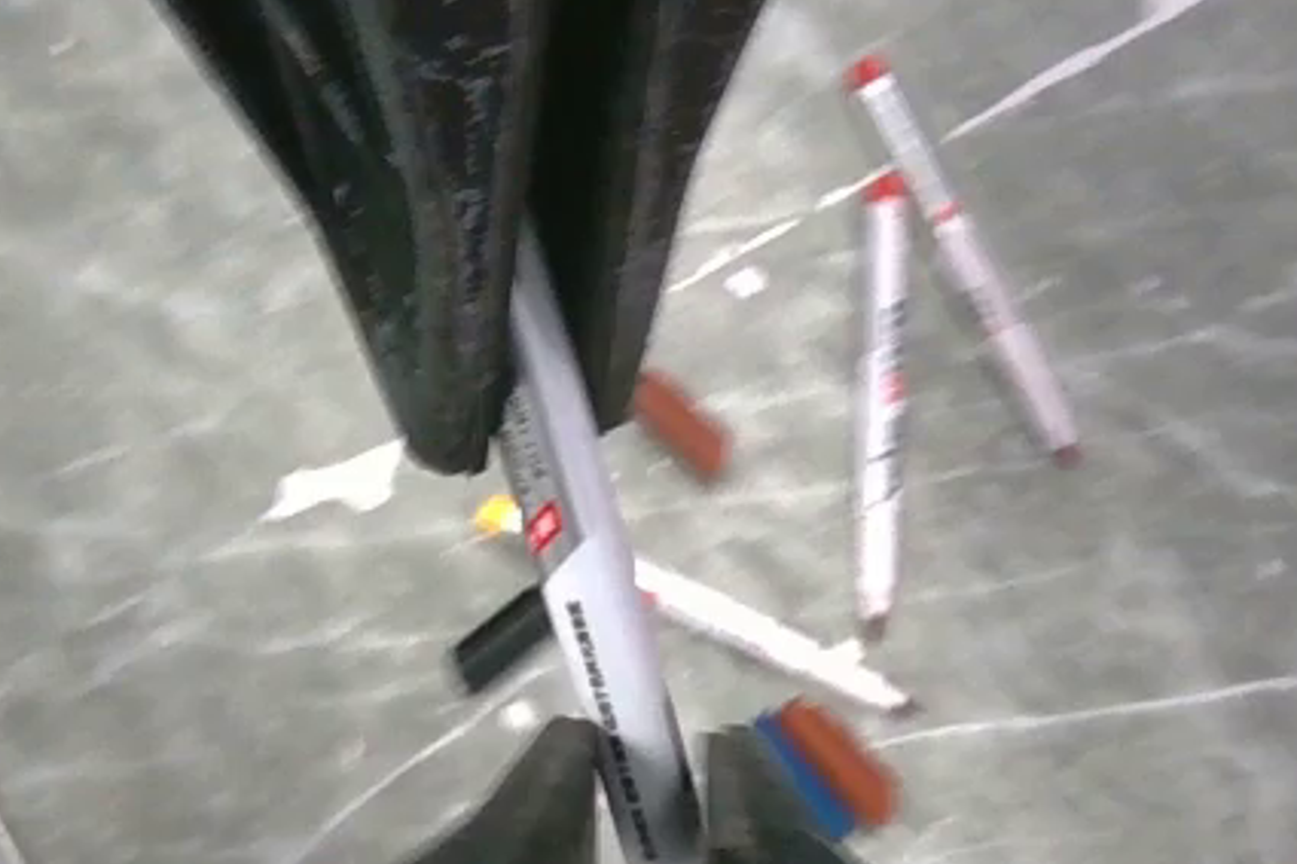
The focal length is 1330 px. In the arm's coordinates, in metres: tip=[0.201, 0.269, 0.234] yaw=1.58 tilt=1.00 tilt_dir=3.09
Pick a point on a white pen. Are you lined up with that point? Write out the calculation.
White pen: at (1020, 361)
Spot straight below the gripper: (656, 752)
Gap right in the picture ≈ 0.117 m
Gap up in the picture ≈ 0.113 m
Picture right, in the arm's axes = (cos(yaw), sin(yaw)) = (cos(1.58), sin(1.58)) = (-0.009, 1.000)
Picture up, in the arm's axes = (-sin(yaw), cos(yaw)) = (-1.000, -0.009)
Move = gap right * picture right + gap up * picture up = 0.117 * (-0.009, 1.000) + 0.113 * (-1.000, -0.009) = (-0.114, 0.116) m
New position = tip + move = (0.201, 0.269) + (-0.114, 0.116) = (0.087, 0.385) m
Length of the move = sqrt((-0.114)^2 + 0.116^2) = 0.163 m
Lined up (within 0.02 m)? 0.163 >= 0.02, so no
